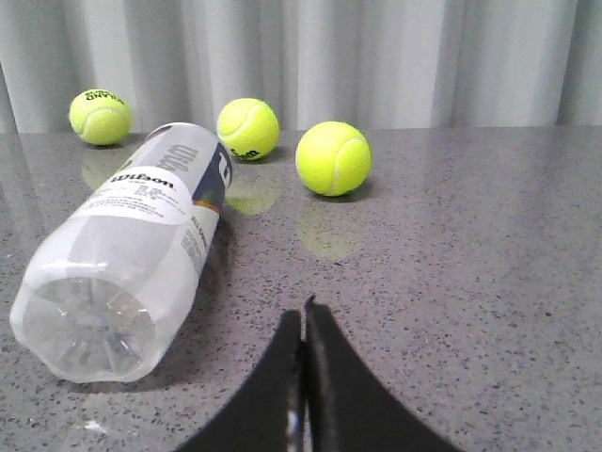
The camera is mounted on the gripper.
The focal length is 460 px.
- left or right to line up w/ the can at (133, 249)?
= left
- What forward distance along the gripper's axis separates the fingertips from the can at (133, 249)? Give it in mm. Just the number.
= 92
